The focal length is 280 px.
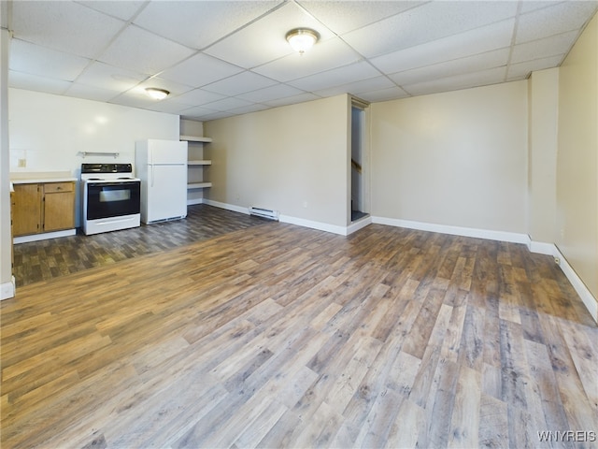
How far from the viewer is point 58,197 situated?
4445mm

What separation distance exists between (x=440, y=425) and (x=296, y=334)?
3.32 ft

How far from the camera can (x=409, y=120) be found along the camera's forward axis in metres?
5.04

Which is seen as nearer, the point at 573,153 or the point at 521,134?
the point at 573,153

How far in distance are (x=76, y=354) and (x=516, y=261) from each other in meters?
4.55

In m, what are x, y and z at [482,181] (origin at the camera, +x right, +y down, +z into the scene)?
(2.94, -0.68, 4.46)

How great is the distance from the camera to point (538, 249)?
12.4 feet

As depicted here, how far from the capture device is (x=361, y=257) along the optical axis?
12.2ft

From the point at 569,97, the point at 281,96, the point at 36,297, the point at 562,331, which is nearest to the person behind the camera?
the point at 562,331

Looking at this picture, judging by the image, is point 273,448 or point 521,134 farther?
point 521,134

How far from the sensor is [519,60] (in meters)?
3.23

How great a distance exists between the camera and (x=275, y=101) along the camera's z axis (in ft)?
17.3

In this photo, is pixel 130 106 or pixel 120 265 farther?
pixel 130 106

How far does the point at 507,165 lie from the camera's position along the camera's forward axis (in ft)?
13.9

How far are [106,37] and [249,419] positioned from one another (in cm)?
344

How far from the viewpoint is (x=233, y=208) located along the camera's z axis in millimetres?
7219

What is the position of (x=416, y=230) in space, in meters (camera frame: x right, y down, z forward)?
(2.17, 0.11, 5.14)

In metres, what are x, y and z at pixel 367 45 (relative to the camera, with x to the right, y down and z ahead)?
(0.69, -1.81, 2.81)

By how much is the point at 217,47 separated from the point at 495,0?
245 cm

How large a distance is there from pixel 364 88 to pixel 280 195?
8.69 ft

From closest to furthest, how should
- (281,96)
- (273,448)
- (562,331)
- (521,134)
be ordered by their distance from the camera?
1. (273,448)
2. (562,331)
3. (521,134)
4. (281,96)

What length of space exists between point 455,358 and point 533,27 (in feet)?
9.55

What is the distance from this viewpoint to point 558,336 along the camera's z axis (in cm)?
200
